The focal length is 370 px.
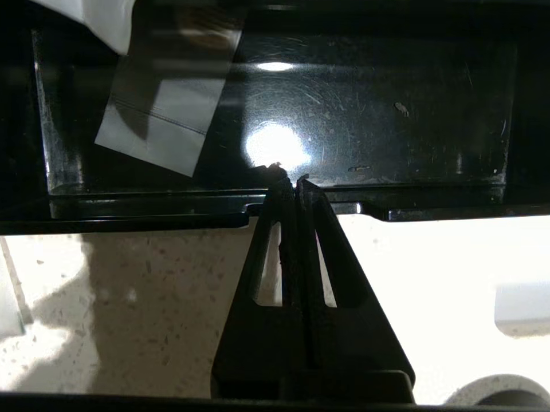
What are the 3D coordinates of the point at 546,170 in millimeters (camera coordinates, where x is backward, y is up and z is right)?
(-144, 13, 103)

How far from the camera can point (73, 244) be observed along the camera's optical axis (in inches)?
6.35

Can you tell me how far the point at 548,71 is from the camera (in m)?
0.141

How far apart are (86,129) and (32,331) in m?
0.097

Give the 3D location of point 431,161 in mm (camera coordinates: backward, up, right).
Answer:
(-160, 19, 66)

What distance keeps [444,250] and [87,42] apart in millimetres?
183

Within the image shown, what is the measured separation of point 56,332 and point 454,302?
19.4cm

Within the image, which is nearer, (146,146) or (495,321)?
(146,146)

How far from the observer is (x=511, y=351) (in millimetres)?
202

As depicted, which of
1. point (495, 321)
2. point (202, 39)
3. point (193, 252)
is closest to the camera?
point (202, 39)

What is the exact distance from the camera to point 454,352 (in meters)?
0.197

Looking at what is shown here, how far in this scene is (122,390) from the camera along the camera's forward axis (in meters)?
0.174

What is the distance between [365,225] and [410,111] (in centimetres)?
5.5

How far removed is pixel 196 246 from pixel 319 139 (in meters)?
0.072

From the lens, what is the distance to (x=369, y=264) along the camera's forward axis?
0.599ft

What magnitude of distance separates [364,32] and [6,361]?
0.211m

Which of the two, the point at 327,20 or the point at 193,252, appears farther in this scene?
the point at 193,252

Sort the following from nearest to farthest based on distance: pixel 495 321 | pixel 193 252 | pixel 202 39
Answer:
pixel 202 39 → pixel 193 252 → pixel 495 321

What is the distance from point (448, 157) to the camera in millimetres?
160

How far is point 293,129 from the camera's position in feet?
0.500

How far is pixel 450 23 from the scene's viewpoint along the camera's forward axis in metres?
0.145

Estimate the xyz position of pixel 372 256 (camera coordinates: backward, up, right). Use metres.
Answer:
(-0.182, -0.025, 0.047)
